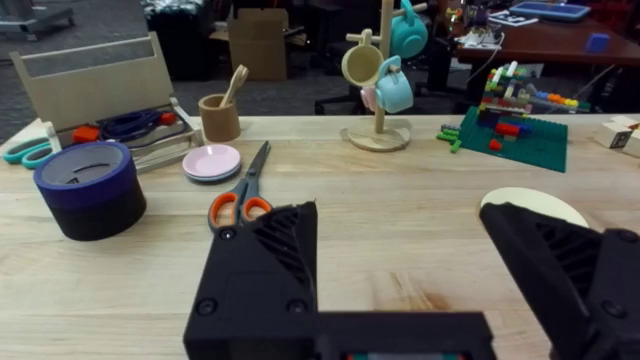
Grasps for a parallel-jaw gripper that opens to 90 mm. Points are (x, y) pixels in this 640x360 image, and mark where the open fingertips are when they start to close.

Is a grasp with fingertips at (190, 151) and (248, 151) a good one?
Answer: No

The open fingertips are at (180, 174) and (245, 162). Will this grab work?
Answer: Yes

